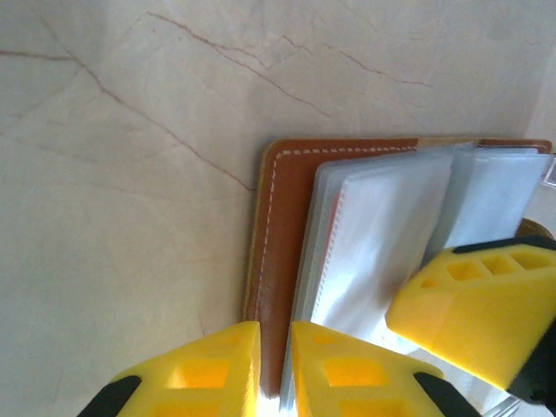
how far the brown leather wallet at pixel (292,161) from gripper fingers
48 millimeters.

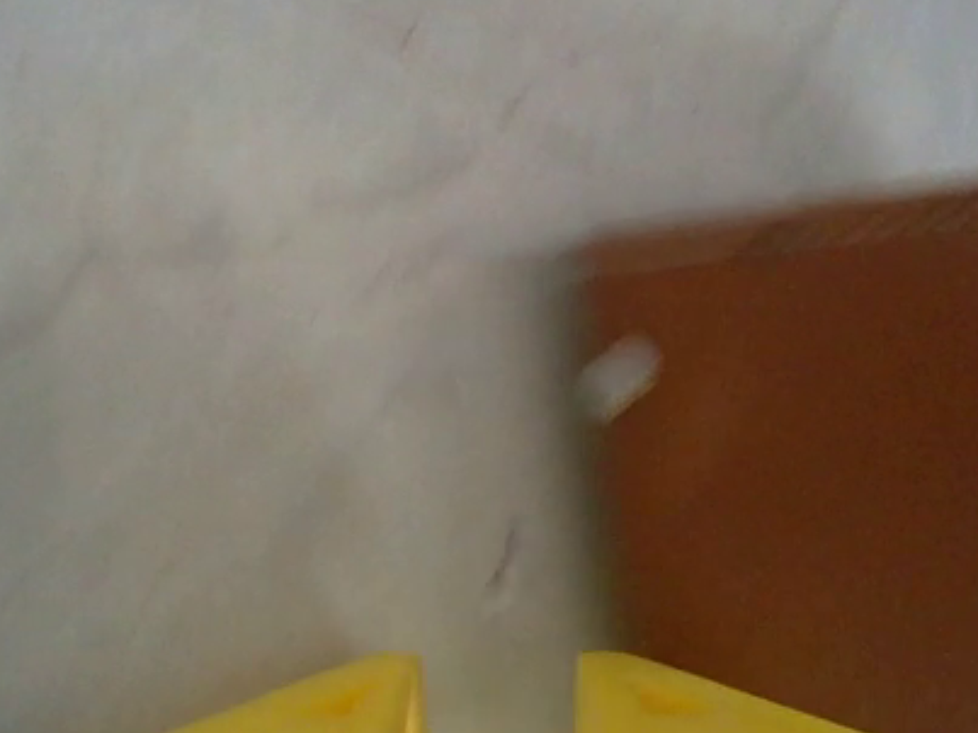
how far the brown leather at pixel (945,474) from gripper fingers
48 millimeters.

